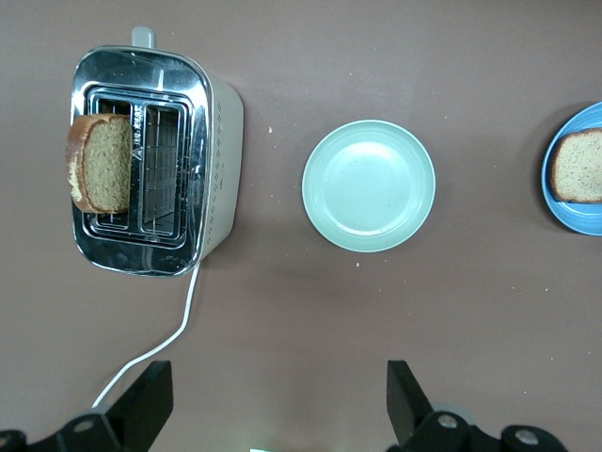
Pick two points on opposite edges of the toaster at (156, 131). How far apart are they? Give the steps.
Actual span ~ 24.5 cm
Opposite edges: (156, 49), (156, 276)
Span in pixels = 276 - 49 = 227 px
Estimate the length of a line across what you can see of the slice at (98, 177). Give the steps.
Actual span ~ 10.1 cm
Opposite edges: (98, 114), (98, 213)
Span in pixels = 213 - 114 = 99 px
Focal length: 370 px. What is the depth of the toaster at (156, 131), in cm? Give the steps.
Depth = focal length * actual span / span in pixels = 370 * 24.5 / 227 = 39.9 cm
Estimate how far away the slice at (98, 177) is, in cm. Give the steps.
Depth = focal length * actual span / span in pixels = 370 * 10.1 / 99 = 37.7 cm
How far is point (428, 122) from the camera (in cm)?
54.5
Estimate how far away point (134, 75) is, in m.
0.37
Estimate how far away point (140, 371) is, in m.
0.66
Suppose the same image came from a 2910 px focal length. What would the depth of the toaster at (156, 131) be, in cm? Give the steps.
Depth = focal length * actual span / span in pixels = 2910 * 24.5 / 227 = 314.1 cm
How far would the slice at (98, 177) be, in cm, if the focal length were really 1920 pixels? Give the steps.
Depth = focal length * actual span / span in pixels = 1920 * 10.1 / 99 = 195.9 cm
